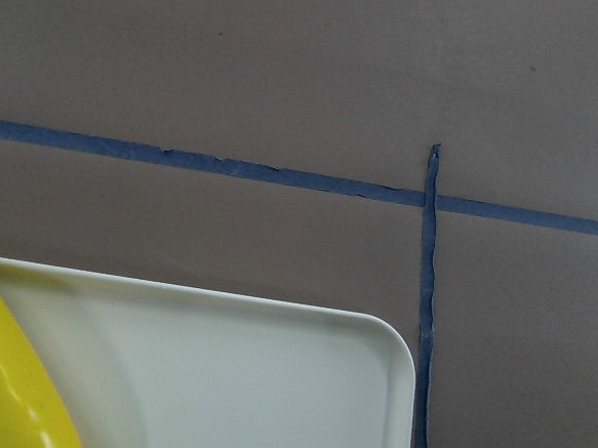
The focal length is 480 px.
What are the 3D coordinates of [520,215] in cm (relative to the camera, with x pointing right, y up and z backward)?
(14.8, 0.5, -32.2)

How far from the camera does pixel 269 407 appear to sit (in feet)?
0.837

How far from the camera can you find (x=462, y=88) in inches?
12.91

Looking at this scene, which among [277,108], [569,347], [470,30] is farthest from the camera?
[470,30]

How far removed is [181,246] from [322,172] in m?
0.095

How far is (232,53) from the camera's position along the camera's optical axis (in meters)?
0.289

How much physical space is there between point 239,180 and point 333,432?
0.150 metres

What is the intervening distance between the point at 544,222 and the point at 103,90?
11.47 inches

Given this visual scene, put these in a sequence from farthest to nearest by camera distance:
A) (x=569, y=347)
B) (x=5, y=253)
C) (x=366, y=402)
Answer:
(x=569, y=347), (x=366, y=402), (x=5, y=253)

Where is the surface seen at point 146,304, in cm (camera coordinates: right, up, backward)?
(-8.0, -4.3, -24.8)

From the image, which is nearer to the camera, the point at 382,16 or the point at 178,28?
the point at 178,28

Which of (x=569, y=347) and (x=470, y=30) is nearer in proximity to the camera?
(x=569, y=347)

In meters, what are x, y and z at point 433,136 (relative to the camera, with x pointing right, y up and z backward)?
(0.088, 0.057, -0.315)

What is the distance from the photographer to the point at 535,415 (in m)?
0.299

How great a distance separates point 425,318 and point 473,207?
0.264ft

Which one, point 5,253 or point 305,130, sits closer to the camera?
point 5,253

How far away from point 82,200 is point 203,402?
4.90 inches

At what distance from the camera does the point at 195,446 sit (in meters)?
0.242

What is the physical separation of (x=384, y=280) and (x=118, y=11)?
0.726ft

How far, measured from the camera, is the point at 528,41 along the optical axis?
35.1 cm

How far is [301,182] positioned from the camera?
285 millimetres

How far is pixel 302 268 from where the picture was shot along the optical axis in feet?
0.905

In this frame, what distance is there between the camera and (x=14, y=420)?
0.191 m
